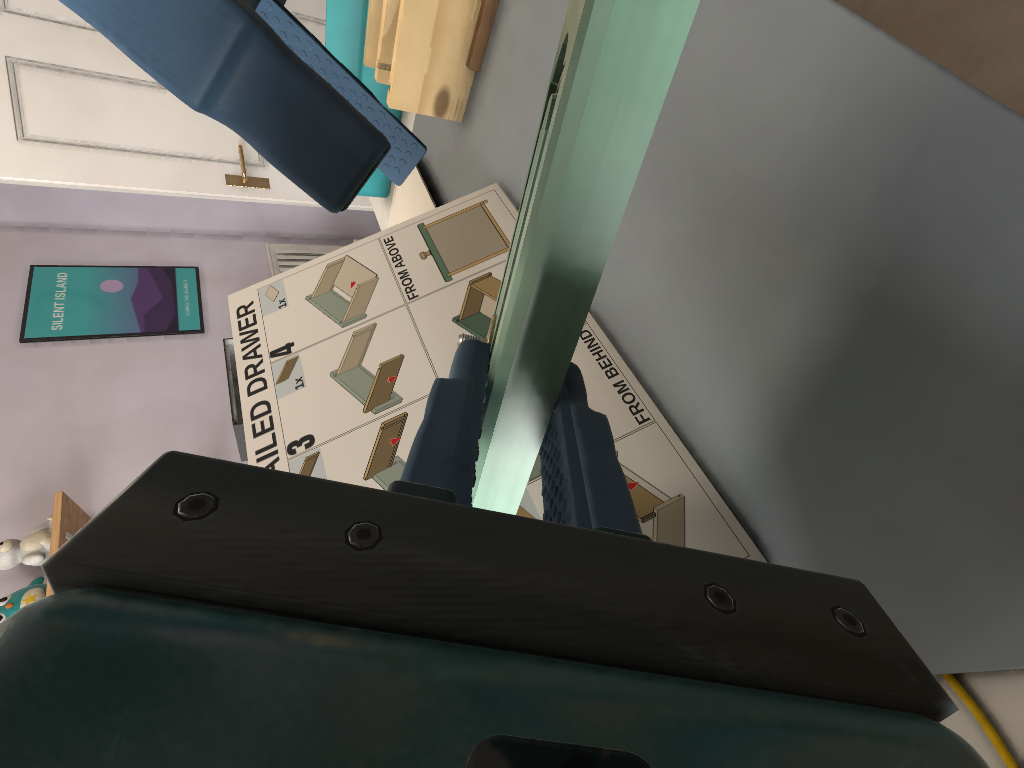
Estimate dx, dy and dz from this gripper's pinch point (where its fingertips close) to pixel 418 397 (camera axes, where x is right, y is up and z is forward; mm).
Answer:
(-76, -14, 199)

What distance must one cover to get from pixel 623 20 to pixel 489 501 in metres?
0.128

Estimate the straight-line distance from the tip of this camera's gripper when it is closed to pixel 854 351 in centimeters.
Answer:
17.9

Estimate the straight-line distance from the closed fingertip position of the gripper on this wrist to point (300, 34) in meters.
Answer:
0.155

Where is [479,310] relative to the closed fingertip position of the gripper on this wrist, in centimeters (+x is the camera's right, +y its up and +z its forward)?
(-3.0, 6.2, 23.3)

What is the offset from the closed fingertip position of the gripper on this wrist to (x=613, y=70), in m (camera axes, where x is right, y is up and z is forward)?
(0.019, 0.058, -0.067)

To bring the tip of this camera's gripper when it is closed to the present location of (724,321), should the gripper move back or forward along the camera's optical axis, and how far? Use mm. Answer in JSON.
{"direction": "forward", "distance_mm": 119}

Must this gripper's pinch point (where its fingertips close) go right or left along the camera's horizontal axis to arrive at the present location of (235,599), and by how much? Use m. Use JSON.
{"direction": "left", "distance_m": 0.031}

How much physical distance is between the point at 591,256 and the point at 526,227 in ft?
0.060

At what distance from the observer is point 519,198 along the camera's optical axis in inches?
17.49

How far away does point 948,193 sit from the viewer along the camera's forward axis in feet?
0.592

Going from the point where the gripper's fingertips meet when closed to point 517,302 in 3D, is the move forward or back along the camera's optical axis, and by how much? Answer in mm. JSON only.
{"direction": "back", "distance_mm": 41}

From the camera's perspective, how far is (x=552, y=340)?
115 millimetres

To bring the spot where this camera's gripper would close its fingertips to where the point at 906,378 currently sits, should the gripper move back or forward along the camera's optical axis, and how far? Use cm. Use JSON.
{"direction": "forward", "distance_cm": 4.7}

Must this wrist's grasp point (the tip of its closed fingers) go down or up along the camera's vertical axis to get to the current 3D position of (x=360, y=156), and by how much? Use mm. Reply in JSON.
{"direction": "up", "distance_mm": 46}

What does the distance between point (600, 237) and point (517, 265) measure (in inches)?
0.86

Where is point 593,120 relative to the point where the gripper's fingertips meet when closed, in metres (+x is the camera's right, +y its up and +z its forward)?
(0.016, 0.051, -0.063)

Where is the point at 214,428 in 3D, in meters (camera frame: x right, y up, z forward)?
(-1.286, -0.192, 1.891)

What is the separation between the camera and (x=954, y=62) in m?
0.730

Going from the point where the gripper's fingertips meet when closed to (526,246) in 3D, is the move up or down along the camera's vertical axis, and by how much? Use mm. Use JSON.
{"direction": "up", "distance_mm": 30}
